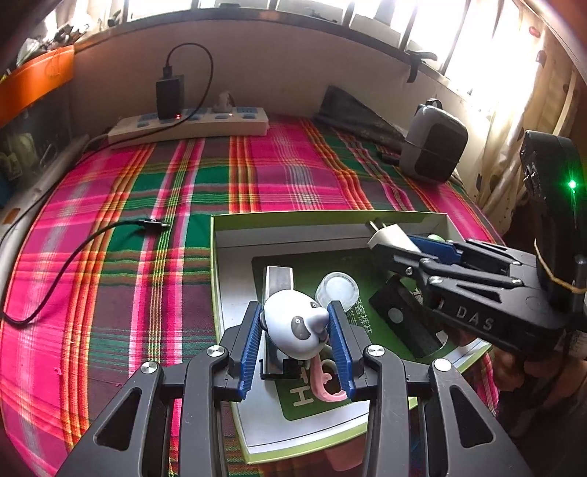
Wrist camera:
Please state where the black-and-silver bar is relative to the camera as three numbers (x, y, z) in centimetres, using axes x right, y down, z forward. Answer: (-1.0, 2.0, 15.2)
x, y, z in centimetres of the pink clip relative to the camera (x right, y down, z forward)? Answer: (1.9, 7.3, 11.1)
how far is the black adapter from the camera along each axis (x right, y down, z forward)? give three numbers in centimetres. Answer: (-17.9, -22.1, 23.8)
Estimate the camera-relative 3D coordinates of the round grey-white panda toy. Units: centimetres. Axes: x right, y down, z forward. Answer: (0.0, 3.8, 10.3)
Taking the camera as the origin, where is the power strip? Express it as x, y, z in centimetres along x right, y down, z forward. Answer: (-14.5, -17.7, 26.4)
